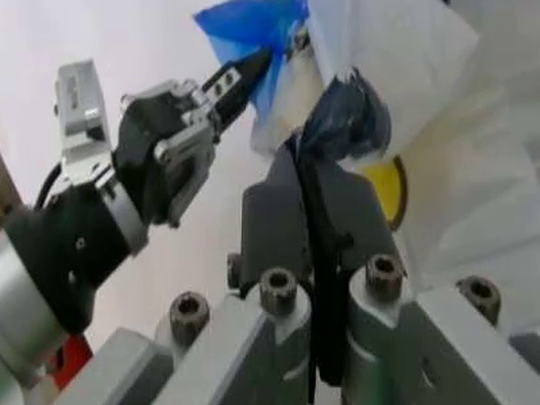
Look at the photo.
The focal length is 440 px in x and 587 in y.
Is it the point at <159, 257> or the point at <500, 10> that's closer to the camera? The point at <500, 10>
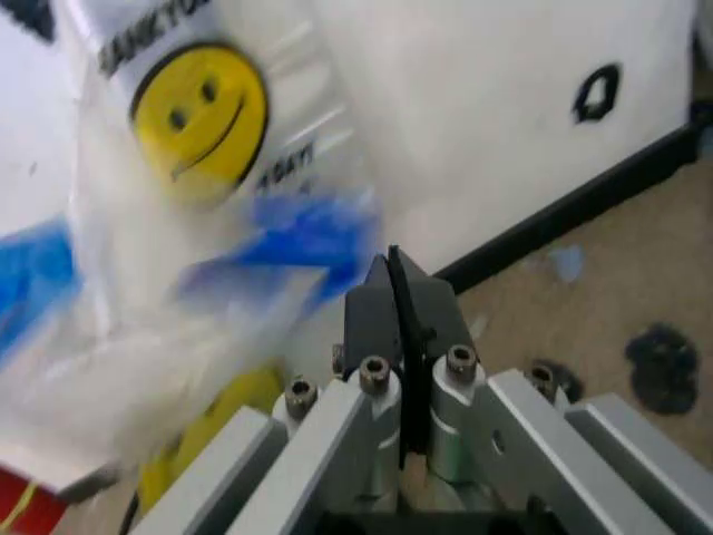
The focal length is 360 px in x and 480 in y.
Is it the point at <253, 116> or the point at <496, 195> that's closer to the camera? The point at <253, 116>
